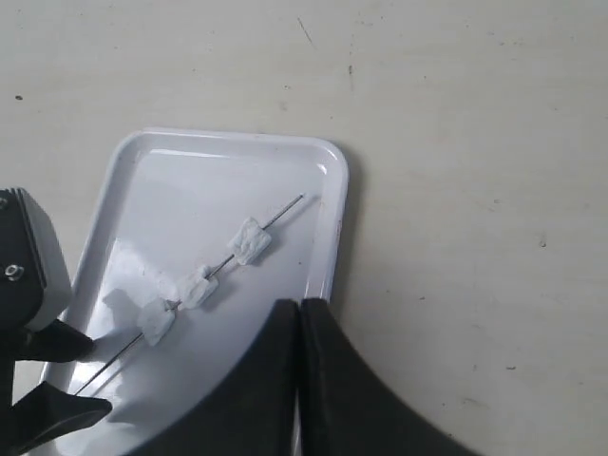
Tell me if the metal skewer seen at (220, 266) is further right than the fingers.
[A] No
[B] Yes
A
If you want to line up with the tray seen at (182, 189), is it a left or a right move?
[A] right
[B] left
B
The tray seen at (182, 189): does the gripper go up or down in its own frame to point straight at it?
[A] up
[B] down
B
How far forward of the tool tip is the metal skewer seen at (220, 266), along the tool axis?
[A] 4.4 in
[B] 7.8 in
B
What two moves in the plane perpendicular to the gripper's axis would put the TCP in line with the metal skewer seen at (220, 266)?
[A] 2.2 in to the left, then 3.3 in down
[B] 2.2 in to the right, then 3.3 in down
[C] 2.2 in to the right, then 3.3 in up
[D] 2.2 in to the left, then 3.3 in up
A
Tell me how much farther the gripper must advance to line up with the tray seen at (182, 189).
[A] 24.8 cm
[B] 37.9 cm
A
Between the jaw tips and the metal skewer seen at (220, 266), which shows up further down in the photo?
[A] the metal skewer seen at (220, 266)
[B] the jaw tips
B
